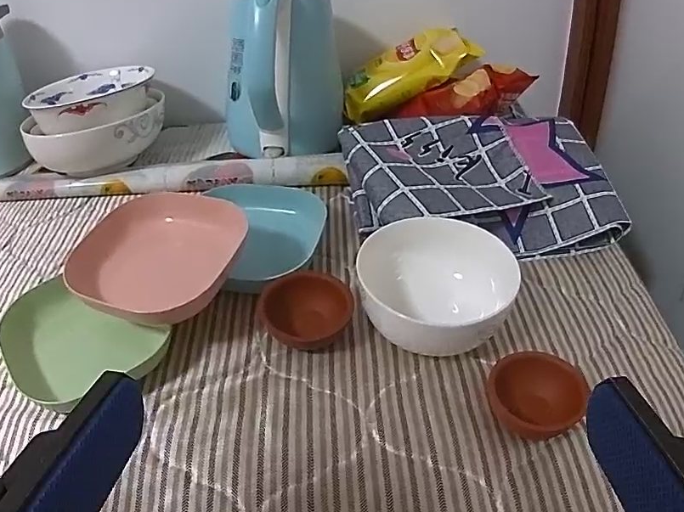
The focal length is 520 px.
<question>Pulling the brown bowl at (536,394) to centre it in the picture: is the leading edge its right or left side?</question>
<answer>left</answer>
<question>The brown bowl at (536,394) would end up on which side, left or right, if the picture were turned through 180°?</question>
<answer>left</answer>
